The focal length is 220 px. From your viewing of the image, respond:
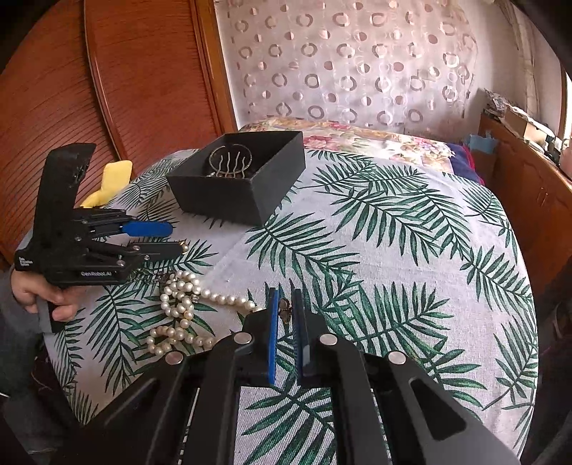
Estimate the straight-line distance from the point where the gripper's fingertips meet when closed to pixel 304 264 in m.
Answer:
0.059

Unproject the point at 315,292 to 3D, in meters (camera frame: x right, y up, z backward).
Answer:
(0.023, -0.039, -0.163)

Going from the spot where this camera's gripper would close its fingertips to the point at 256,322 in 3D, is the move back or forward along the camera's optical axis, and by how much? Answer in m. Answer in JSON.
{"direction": "back", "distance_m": 0.036}

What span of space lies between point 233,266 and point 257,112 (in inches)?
91.22

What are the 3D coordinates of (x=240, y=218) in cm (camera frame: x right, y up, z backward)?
(-4.6, 2.4, -22.4)

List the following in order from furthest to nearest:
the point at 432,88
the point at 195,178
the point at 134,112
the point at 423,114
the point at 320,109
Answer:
the point at 320,109 → the point at 423,114 → the point at 432,88 → the point at 134,112 → the point at 195,178

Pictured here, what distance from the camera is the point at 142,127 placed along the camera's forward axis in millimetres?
786

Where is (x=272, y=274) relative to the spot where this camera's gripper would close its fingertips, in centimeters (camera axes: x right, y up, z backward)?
(-1.1, 1.0, -5.1)

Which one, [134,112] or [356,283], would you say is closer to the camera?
[356,283]

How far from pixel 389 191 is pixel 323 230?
0.106m

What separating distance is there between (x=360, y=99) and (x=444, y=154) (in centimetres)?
107.5

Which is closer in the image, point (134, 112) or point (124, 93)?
point (124, 93)

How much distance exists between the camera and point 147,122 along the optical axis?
80.0cm

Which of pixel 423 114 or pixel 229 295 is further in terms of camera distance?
pixel 423 114

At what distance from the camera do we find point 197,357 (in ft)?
0.239

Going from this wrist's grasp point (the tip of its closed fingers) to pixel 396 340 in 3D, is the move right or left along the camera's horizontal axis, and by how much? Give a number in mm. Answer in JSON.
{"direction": "right", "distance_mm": 75}

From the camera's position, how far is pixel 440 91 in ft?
3.866

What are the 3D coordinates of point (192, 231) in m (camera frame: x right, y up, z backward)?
(-0.105, 0.011, -0.235)

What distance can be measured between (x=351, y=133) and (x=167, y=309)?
131.6cm

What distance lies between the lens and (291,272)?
180 millimetres

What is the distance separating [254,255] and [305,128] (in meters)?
1.285

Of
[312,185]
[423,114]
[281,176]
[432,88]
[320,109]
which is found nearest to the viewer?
[281,176]

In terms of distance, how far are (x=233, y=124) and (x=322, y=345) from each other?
257.9 centimetres

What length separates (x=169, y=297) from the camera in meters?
0.175

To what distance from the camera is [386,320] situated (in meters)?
0.137

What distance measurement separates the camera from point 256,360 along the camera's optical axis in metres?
0.072

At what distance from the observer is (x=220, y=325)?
0.153m
